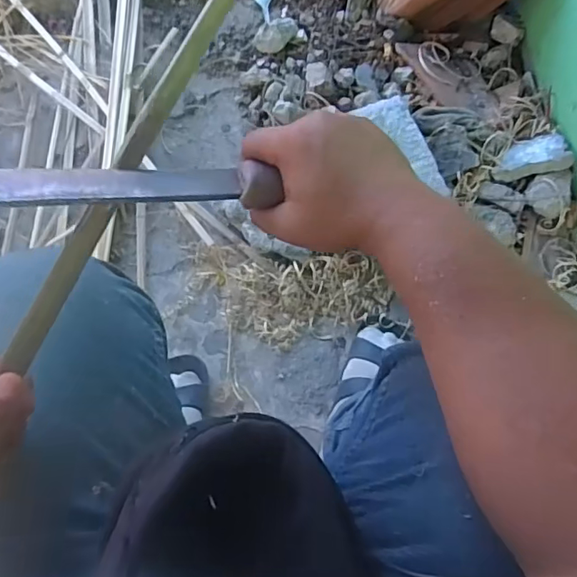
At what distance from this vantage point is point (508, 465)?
0.883 ft

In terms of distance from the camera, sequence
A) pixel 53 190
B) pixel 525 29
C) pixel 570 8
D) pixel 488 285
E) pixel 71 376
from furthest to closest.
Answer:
1. pixel 525 29
2. pixel 570 8
3. pixel 71 376
4. pixel 53 190
5. pixel 488 285

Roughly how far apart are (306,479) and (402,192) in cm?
17.7

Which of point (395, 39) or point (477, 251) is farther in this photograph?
point (395, 39)

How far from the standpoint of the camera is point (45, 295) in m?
0.336

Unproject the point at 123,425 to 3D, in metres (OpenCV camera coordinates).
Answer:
(-0.125, 0.103, 0.405)

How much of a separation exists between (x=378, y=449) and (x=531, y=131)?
64.5cm

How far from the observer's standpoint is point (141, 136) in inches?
13.39

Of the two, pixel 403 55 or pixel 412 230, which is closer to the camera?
pixel 412 230

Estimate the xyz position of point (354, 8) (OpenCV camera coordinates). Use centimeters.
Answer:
(12.1, -51.1, 92.9)

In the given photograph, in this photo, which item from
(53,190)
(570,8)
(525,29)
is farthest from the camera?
(525,29)

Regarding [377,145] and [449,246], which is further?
[377,145]

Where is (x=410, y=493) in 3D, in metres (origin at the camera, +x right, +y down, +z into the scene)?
(0.081, 0.135, 0.353)

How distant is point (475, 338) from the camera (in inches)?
10.79

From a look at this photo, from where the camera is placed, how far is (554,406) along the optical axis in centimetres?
25.3

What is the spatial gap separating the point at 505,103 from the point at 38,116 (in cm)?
81.3

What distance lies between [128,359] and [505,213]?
617 millimetres

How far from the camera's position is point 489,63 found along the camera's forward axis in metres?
0.881

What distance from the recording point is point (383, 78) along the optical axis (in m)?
0.898

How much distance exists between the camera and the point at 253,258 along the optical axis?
0.852 metres

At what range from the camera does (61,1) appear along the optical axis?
1.006m

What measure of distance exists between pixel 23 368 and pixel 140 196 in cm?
13.3

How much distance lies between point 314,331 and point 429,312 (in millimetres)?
525
